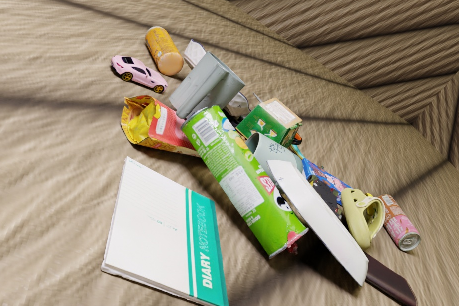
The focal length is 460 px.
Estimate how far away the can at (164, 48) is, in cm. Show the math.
Opposite edges: (149, 28), (176, 74)
True size parallel to the image plane: about 12.3 cm
Size in pixels = sqrt((176 - 149)^2 + (74 - 28)^2) = 53 px
Depth = focal length * true size / size in pixels = 460 * 12.3 / 53 = 106.8 cm
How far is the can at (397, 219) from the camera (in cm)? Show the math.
Opposite edges: (379, 196), (415, 247)
True size parallel to the image plane: about 15.0 cm
Size in pixels = sqrt((415 - 379)^2 + (247 - 196)^2) = 62 px
Depth = focal length * true size / size in pixels = 460 * 15.0 / 62 = 111.3 cm
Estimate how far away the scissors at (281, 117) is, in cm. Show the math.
Opposite edges: (253, 92), (298, 144)
True size parallel to the image plane: about 17.2 cm
Size in pixels = sqrt((298 - 253)^2 + (144 - 92)^2) = 69 px
Depth = focal length * true size / size in pixels = 460 * 17.2 / 69 = 114.7 cm
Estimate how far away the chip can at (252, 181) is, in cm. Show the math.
Opposite edges: (195, 112), (295, 251)
True size parallel to the image plane: about 25.4 cm
Size in pixels = sqrt((295 - 195)^2 + (251 - 112)^2) = 171 px
Depth = focal length * true size / size in pixels = 460 * 25.4 / 171 = 68.3 cm
